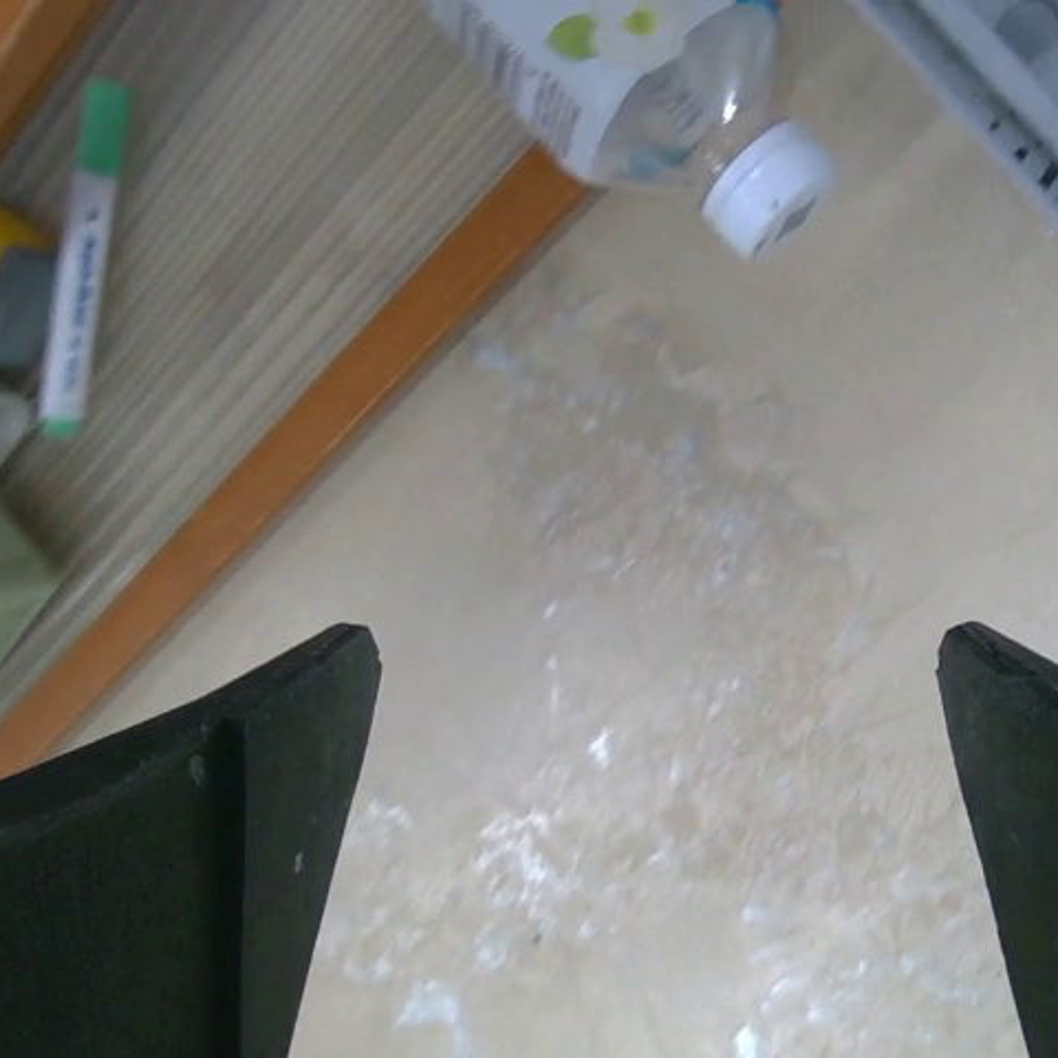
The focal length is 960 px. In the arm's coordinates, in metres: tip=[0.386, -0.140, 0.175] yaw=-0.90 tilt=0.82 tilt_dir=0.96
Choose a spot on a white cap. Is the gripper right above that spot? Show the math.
White cap: pixel (781, 175)
Spot straight below the gripper: (810, 535)
Gap right in the picture ≈ 0.003 m
Gap up in the picture ≈ 0.091 m
Picture right, in the arm's axes = (cos(yaw), sin(yaw)) = (cos(-0.90), sin(-0.90)) = (0.622, -0.783)
Picture up, in the arm's axes = (-sin(yaw), cos(yaw)) = (0.783, 0.622)
Move = gap right · picture right + gap up · picture up = 0.003 · (0.622, -0.783) + 0.091 · (0.783, 0.622) = (0.073, 0.054) m
Target = tip + move = (0.386, -0.140) + (0.073, 0.054) = (0.459, -0.086) m
Distance to move = √(0.073² + 0.054²) = 0.091 m
Lined up (within 0.02 m)? 0.091 ≥ 0.02, so no
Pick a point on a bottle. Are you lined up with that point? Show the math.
Bottle: pixel (631, 78)
Spot straight below the gripper: (810, 535)
Gap right in the picture ≈ -0.027 m
Gap up in the picture ≈ 0.109 m
Picture right, in the arm's axes = (cos(yaw), sin(yaw)) = (cos(-0.90), sin(-0.90)) = (0.622, -0.783)
Picture up, in the arm's axes = (-sin(yaw), cos(yaw)) = (0.783, 0.622)
Move = gap right · picture right + gap up · picture up = -0.027 · (0.622, -0.783) + 0.109 · (0.783, 0.622) = (0.069, 0.089) m
Target = tip + move = (0.386, -0.140) + (0.069, 0.089) = (0.455, -0.051) m
Distance to move = √(0.069² + 0.089²) = 0.113 m
Lined up (within 0.02 m)? 0.113 ≥ 0.02, so no
